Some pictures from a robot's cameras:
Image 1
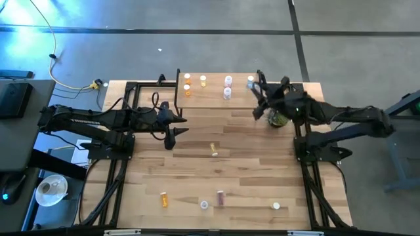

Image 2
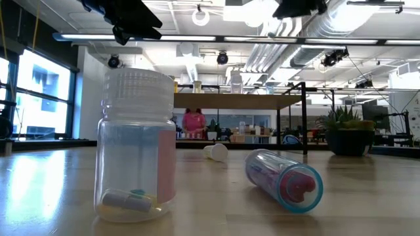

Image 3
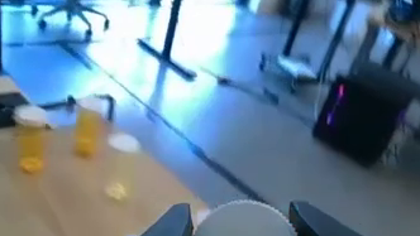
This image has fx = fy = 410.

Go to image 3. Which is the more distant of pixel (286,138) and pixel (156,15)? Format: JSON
{"value": "pixel (156,15)"}
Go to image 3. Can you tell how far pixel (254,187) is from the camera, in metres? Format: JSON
{"value_m": 2.22}
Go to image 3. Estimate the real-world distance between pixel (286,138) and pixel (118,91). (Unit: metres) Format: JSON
{"value_m": 1.19}
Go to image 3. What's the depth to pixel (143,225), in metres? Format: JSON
{"value_m": 0.36}
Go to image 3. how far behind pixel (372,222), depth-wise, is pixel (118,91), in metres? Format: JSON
{"value_m": 0.59}
